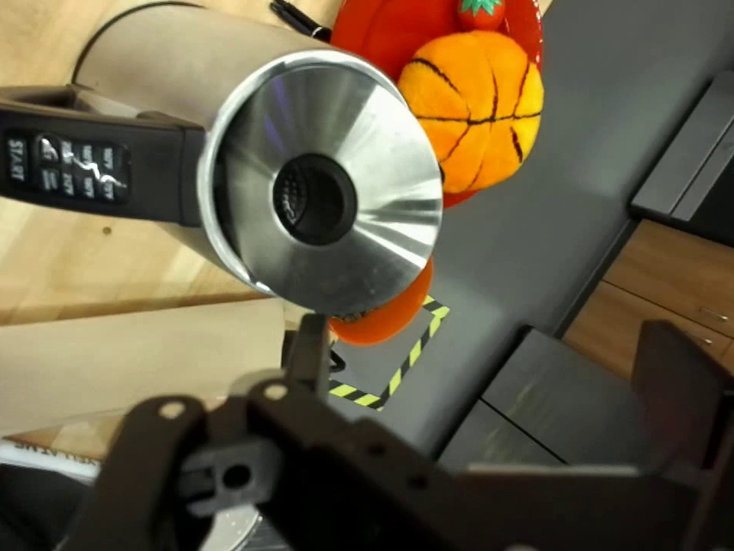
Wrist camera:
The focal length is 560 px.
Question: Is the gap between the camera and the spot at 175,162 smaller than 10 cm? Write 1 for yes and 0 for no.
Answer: 0

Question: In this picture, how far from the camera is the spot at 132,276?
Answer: 46.6 cm

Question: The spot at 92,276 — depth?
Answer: 44.8 cm

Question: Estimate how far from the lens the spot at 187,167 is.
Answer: 23.1 cm

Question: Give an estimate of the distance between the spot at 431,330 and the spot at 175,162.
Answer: 216.6 cm

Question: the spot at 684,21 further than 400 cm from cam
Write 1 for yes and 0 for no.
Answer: 0

